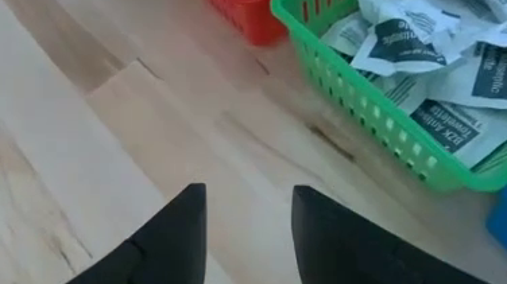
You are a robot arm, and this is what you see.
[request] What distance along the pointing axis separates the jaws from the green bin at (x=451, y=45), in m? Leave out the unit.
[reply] 0.095
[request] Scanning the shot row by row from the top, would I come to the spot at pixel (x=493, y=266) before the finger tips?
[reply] no
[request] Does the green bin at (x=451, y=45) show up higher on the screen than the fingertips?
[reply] yes
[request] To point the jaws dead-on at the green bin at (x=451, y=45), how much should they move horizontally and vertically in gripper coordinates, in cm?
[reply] right 9.5; up 2.2
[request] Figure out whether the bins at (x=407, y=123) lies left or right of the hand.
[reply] right
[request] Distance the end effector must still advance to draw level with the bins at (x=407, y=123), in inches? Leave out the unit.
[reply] 2.0
